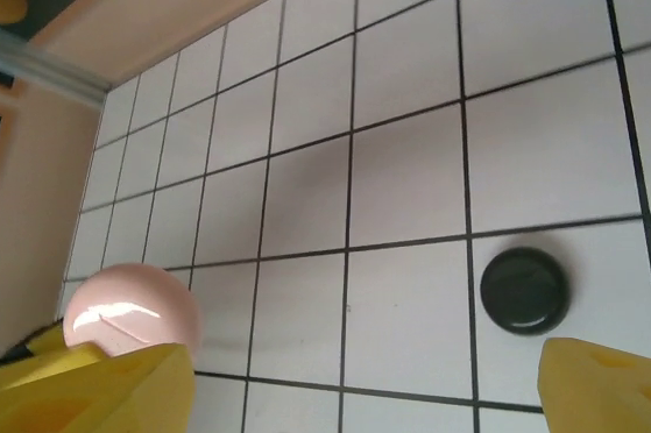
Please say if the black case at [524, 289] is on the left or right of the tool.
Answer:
Right.
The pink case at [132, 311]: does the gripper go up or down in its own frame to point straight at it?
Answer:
Down.
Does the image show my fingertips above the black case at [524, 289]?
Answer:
No.
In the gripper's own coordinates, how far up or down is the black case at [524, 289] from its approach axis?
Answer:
Down by 9 cm.
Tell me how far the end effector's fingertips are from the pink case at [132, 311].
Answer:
10 cm.
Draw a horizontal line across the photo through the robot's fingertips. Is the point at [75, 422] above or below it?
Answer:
Below.
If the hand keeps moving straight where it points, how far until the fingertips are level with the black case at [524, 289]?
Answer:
13 cm.
